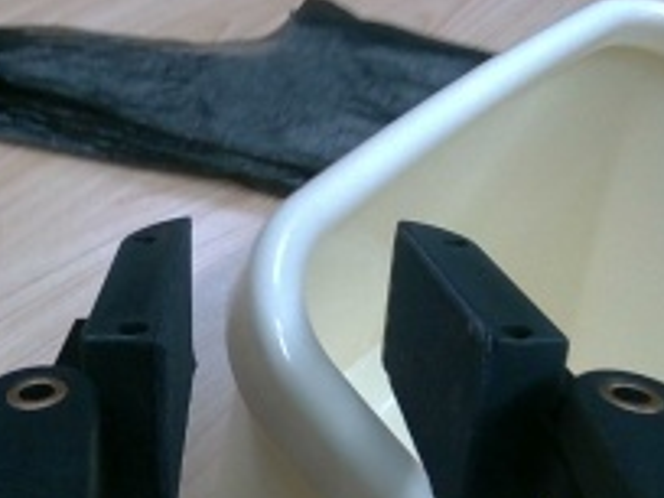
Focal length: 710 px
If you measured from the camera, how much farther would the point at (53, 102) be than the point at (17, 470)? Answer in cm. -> 23.3
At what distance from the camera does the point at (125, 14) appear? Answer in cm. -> 36.3
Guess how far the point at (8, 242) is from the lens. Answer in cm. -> 26.9
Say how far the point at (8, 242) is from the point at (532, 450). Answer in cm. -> 24.3
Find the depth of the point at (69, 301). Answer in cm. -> 26.1
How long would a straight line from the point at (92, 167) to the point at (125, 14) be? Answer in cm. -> 10.8
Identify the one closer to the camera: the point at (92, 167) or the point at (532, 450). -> point at (532, 450)
